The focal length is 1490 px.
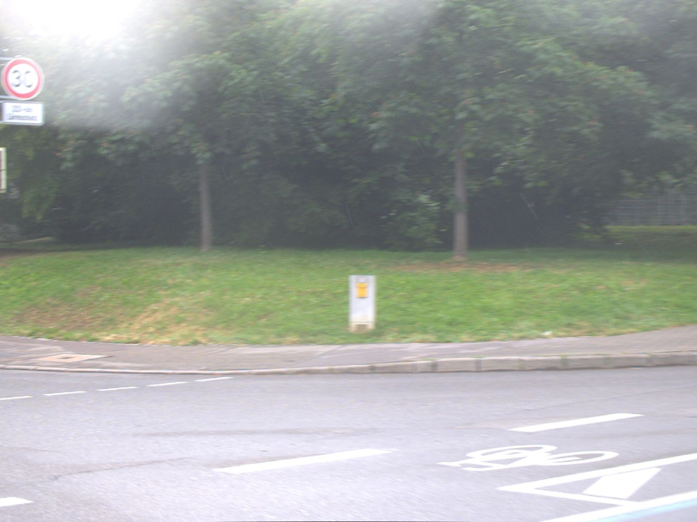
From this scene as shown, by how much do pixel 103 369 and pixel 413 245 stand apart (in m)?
14.4

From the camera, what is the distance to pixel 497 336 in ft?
69.9

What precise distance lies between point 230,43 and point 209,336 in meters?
8.77

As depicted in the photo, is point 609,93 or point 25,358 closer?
point 25,358

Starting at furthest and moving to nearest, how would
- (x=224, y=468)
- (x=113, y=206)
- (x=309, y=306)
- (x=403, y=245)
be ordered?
1. (x=113, y=206)
2. (x=403, y=245)
3. (x=309, y=306)
4. (x=224, y=468)

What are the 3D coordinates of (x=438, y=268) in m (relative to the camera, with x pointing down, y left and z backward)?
(0.13, -1.62, -26.87)

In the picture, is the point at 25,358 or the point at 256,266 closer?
the point at 25,358

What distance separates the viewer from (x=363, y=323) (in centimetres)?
2167

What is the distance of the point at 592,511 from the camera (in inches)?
331

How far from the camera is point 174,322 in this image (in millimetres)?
23730

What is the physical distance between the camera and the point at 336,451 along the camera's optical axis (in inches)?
447

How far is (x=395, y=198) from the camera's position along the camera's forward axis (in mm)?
32743

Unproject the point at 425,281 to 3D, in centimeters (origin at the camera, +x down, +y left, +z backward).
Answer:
(33, -125, -2426)

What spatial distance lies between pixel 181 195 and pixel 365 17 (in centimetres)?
1275

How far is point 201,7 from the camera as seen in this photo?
29.4 m

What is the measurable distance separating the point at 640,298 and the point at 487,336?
3.15m

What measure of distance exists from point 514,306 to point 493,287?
129 centimetres

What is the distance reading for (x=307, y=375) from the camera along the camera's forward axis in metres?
18.3

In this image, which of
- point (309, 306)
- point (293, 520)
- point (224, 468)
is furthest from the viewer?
point (309, 306)

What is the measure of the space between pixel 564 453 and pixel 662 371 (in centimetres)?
720

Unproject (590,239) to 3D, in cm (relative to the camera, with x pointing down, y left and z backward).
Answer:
(-57, -649, -4005)

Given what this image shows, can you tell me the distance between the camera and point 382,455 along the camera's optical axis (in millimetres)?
11055
